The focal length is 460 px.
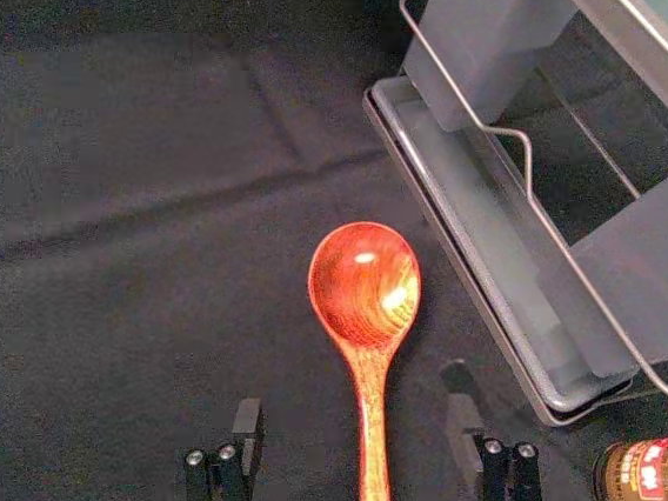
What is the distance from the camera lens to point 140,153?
284mm

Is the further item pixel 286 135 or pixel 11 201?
pixel 286 135

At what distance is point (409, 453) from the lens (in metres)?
0.238

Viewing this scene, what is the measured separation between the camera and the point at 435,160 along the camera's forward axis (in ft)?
1.018

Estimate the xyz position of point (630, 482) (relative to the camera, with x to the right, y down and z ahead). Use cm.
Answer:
(13.8, 10.8, 21.9)

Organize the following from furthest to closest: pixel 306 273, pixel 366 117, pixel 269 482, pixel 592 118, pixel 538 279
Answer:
pixel 592 118 → pixel 366 117 → pixel 306 273 → pixel 538 279 → pixel 269 482

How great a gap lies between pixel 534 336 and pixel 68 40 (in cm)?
35.7

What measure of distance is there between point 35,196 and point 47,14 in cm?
14.7

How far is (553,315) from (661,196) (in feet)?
0.385

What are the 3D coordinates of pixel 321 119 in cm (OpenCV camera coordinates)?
(-0.9, -9.3, 32.5)

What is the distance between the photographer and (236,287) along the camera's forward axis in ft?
0.851

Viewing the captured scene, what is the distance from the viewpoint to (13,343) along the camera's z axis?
22.9 cm

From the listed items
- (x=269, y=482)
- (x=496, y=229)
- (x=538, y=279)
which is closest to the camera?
(x=269, y=482)

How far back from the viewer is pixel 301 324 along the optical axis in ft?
0.845

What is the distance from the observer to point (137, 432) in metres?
0.223

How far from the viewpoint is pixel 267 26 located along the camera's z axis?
355 mm

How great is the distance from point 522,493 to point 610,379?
165 millimetres

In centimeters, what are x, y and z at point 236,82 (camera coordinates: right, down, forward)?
(-6.9, -11.9, 32.4)

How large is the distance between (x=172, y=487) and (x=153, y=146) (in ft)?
0.639

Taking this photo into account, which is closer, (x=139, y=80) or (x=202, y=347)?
(x=202, y=347)

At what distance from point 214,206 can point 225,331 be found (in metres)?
0.077

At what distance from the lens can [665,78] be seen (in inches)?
5.95

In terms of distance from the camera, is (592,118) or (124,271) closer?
(124,271)
